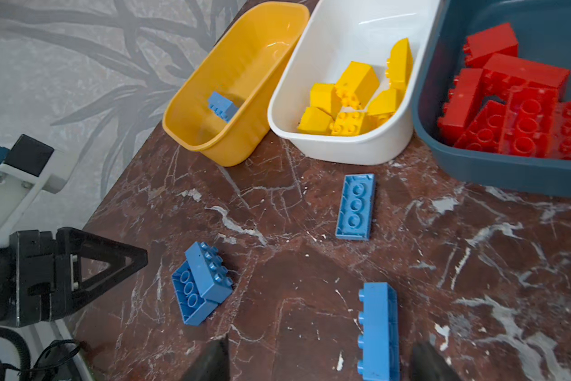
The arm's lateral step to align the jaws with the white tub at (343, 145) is 1.2 inches to the right.
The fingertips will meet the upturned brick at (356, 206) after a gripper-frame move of 1.8 inches to the right, 3.0 inches down and 8.1 inches forward.
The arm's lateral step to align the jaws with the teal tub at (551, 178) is 6.5 inches to the right.
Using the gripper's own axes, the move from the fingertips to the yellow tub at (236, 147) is 3.8 inches to the left, 2.3 inches down and 12.4 inches forward.
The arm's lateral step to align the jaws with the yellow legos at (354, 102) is 2.1 inches to the right.
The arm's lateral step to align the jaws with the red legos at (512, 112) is 6.3 inches to the right.
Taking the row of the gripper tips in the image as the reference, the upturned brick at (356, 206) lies above it.
